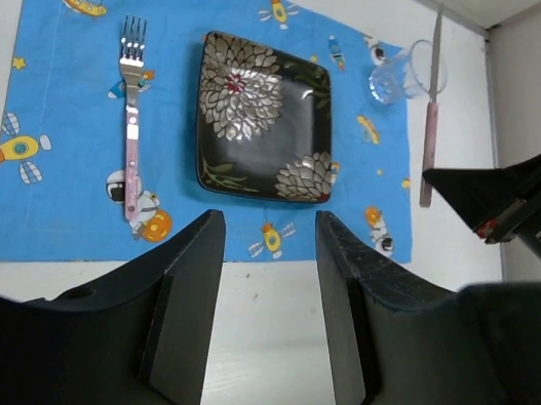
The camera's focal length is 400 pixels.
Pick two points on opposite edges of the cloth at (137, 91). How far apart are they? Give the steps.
Physical size ~ 46.5 cm
Edge pixels: (9, 91), (369, 92)
Apparent size = sqrt((369 - 9)**2 + (92 - 91)**2) = 360 px
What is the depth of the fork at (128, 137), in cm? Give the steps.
Physical size ~ 21.7 cm
Edge pixels: (126, 216), (133, 16)
Apparent size = sqrt((133 - 126)**2 + (216 - 16)**2) = 200 px
Depth = focal length * physical size / apparent size = 400 * 21.7 / 200 = 43.4 cm
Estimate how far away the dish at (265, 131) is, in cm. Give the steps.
Physical size ~ 19.1 cm
Edge pixels: (262, 198), (268, 48)
Apparent size = sqrt((268 - 262)**2 + (198 - 48)**2) = 150 px
Depth = focal length * physical size / apparent size = 400 * 19.1 / 150 = 50.9 cm
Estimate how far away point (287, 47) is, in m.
0.550
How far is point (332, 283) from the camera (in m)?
0.099
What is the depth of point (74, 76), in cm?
39.5
